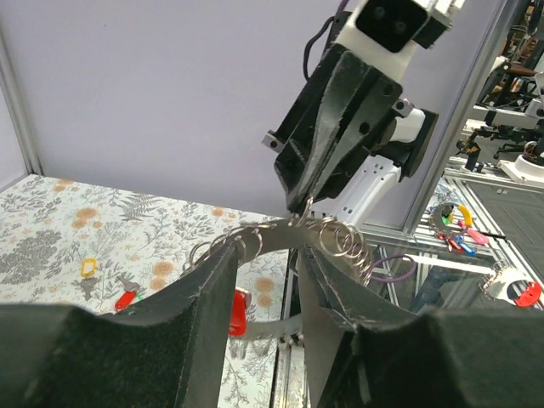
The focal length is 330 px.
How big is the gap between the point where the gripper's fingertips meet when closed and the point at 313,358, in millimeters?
52

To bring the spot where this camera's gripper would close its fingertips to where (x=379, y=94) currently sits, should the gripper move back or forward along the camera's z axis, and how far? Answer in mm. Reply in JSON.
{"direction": "forward", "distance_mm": 83}

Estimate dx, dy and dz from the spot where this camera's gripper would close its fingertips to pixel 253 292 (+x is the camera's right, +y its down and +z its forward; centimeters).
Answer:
(-3.5, 14.2, 48.2)

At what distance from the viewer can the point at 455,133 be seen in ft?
2.35

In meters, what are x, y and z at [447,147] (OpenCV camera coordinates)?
(0.388, -0.136, 0.735)

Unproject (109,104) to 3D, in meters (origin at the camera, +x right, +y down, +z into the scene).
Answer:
(-0.398, -0.252, 0.791)

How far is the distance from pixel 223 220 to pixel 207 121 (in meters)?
0.24

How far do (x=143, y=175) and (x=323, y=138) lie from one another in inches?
30.26

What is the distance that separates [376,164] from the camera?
0.59 metres

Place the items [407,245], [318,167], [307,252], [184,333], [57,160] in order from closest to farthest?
1. [184,333]
2. [307,252]
3. [318,167]
4. [407,245]
5. [57,160]

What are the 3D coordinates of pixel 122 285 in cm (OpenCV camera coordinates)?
(-27.8, 14.1, 60.3)

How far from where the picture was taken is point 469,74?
0.66 meters

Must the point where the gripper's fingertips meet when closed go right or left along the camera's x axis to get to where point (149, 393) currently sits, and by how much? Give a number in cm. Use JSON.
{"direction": "left", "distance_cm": 1.8}

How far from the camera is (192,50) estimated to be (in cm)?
70.5

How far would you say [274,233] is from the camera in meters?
0.20

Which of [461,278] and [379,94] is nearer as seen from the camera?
[379,94]

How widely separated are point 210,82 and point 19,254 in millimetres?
520

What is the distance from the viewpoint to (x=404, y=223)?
865 mm

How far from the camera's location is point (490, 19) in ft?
2.02

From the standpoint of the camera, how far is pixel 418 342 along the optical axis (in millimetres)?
39

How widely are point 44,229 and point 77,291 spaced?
0.695 feet

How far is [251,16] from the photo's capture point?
2.159 feet

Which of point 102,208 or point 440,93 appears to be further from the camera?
point 102,208

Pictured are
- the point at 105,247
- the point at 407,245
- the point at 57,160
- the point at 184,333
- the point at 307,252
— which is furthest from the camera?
the point at 57,160

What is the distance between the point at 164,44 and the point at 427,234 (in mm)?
783

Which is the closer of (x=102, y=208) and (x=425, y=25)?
(x=425, y=25)

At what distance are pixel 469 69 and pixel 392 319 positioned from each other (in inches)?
30.07
